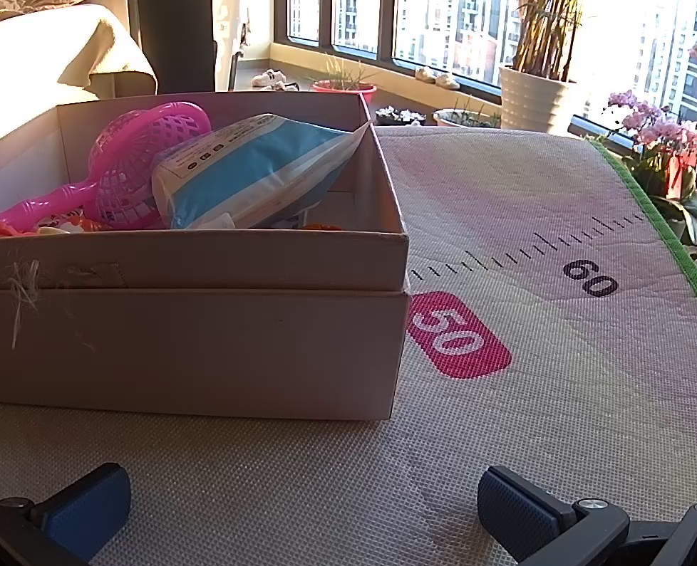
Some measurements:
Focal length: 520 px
Question: Need to know the nearer one: the spot at (659,453) or the spot at (480,117).
Answer: spot at (659,453)

Question: Depth to the spot at (174,148), please. Give it in m. Digits only.
Answer: 0.233

Question: Taking depth into account, what's the distance between the mat near (546,433) and the spot at (88,83), in m? Digits only.
Answer: 0.893

